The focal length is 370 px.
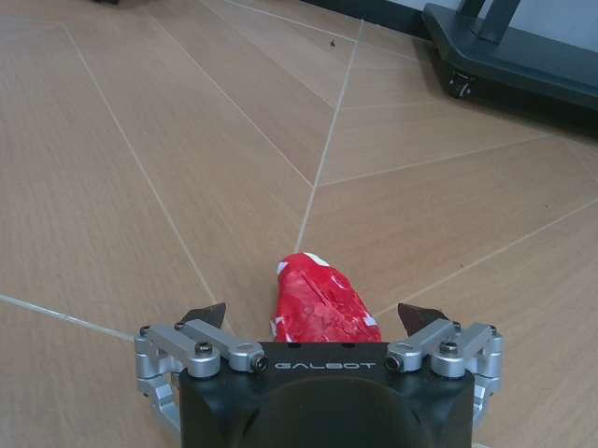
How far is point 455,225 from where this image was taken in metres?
0.360

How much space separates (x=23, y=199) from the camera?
0.259 meters

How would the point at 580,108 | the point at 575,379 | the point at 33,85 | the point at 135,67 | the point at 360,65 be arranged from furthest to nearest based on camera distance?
1. the point at 580,108
2. the point at 360,65
3. the point at 135,67
4. the point at 33,85
5. the point at 575,379

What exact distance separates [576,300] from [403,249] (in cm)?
16.1

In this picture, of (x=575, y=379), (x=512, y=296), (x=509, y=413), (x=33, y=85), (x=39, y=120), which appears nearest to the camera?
(x=509, y=413)

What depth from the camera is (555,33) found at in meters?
0.904

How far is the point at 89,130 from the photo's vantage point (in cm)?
33.7

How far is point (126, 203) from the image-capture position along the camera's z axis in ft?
0.915

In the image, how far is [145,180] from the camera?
0.303 metres

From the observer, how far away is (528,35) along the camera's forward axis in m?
0.850

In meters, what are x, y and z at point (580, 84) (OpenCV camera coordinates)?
(0.468, -0.233, 0.592)

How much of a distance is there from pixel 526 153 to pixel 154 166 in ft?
1.710

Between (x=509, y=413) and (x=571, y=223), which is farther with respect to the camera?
(x=571, y=223)

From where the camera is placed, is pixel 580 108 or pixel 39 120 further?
pixel 580 108

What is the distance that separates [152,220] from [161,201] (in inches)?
0.92

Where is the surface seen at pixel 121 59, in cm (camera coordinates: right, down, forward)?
(-22.0, -21.5, 46.3)

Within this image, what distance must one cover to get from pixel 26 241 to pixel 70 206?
0.040 m

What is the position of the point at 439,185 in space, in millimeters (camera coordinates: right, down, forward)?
(164, -47, 412)

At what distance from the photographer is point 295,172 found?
14.27 inches

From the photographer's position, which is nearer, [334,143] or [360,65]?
[334,143]

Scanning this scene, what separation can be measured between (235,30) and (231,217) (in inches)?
19.95

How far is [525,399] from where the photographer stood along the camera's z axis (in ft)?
0.767

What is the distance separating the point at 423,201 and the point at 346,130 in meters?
0.142
